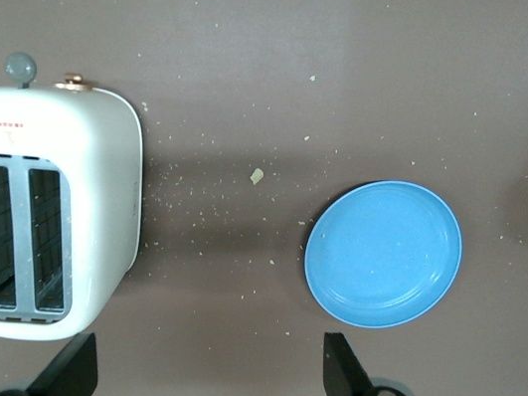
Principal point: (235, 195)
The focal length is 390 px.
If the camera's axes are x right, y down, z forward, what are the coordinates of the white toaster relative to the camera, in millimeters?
-155, -25, 306
